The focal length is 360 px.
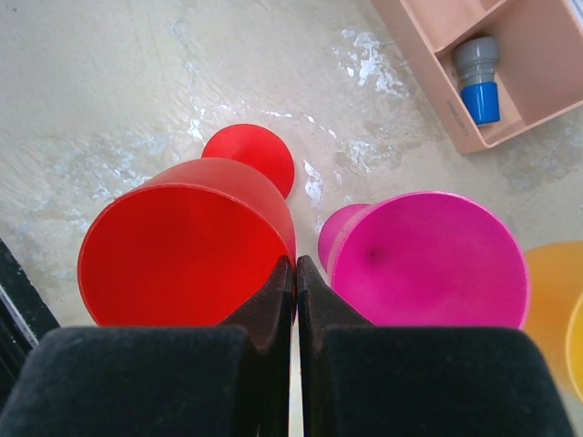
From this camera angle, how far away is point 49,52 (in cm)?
30.6

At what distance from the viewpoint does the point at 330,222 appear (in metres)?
0.304

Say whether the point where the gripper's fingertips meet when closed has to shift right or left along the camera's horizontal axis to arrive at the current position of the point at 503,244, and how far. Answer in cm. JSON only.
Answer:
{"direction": "right", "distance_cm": 9.1}

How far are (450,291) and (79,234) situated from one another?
0.303 m

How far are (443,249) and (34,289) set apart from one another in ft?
1.123

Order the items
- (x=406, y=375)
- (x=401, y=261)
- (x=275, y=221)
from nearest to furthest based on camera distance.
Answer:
(x=406, y=375), (x=275, y=221), (x=401, y=261)

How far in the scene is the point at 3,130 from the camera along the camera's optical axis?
31.0cm

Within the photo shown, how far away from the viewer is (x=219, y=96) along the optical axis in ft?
1.008

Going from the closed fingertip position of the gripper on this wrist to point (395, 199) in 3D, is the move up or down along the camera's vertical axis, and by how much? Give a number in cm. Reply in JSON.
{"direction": "up", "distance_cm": 2.6}

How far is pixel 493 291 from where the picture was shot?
0.544 feet

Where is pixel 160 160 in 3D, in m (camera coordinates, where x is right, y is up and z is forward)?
(-0.119, 0.054, 0.310)

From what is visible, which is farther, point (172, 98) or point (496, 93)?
point (172, 98)

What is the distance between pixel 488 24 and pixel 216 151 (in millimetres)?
222

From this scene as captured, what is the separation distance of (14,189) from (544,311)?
400mm

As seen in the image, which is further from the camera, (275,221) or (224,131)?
(224,131)

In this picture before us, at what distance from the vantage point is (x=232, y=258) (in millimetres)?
189

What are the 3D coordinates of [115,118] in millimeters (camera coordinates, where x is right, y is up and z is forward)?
(-159, 91, 308)

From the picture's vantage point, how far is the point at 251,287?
0.604ft

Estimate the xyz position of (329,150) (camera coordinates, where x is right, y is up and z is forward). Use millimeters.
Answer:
(27, 63, 309)

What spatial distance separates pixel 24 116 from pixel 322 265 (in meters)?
0.292

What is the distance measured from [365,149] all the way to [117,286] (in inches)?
8.99

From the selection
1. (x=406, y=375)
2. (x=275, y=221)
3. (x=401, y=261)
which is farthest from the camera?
(x=401, y=261)

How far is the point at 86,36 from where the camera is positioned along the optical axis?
0.305 m

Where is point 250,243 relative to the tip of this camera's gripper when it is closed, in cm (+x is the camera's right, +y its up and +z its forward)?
(-2.4, 0.5, 3.8)

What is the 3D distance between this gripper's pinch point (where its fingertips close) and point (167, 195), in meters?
0.065

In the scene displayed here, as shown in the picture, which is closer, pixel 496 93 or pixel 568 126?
pixel 496 93

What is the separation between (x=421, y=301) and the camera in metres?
0.214
